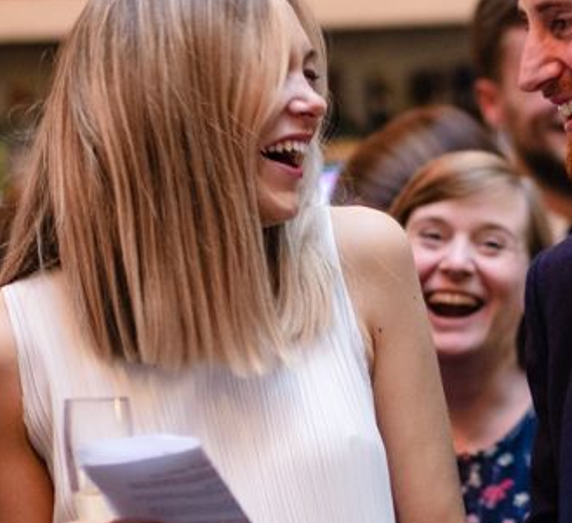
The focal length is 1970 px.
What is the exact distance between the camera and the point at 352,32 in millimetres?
5724

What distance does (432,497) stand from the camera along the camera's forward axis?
7.50 feet

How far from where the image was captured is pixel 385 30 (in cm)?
574

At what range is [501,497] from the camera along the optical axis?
3046 millimetres

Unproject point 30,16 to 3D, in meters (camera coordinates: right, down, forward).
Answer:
(-0.68, -0.65, 5.28)

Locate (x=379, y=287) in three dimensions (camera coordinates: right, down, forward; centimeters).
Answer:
(11, 3, 233)

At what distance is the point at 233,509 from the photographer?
183 centimetres

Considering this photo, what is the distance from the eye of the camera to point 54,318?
225cm

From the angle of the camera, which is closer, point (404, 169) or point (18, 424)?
point (18, 424)

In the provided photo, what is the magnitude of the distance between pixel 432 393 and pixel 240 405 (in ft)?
0.80

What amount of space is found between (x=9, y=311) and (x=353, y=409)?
406 mm

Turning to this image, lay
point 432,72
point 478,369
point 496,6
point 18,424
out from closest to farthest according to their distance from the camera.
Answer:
point 18,424
point 478,369
point 496,6
point 432,72

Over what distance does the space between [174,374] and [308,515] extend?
0.23 metres

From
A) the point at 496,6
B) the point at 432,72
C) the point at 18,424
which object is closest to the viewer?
the point at 18,424

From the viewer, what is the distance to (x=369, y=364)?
7.60ft

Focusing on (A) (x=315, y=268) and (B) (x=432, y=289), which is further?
(B) (x=432, y=289)

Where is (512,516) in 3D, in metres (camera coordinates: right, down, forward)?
(0.35, 0.40, 3.02)

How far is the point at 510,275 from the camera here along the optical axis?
128 inches

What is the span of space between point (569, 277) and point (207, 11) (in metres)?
0.56

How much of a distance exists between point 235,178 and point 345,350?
24cm

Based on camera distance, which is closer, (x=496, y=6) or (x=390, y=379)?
(x=390, y=379)

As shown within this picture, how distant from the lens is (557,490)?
2389mm

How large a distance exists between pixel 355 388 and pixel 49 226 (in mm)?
415
